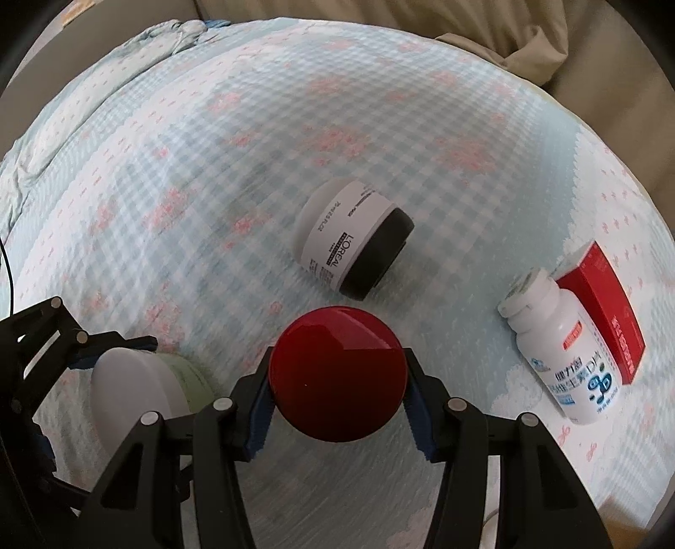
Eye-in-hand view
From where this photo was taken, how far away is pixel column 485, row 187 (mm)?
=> Around 159 millimetres
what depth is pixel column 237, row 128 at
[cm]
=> Around 19.0 centimetres
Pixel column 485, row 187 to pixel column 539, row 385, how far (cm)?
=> Around 14.2 centimetres
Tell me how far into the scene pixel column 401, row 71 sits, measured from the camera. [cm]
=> Around 22.0 centimetres
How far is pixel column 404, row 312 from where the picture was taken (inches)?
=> Around 5.3 inches
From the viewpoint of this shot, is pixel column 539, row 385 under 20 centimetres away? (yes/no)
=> Yes
